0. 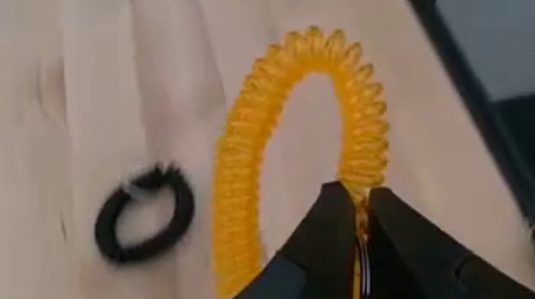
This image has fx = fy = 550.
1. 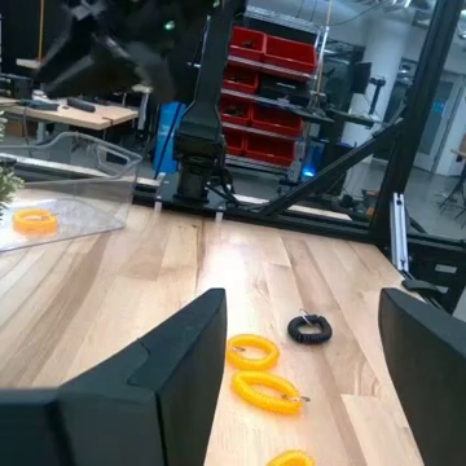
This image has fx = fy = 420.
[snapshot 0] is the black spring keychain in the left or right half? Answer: left
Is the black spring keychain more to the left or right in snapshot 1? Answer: right
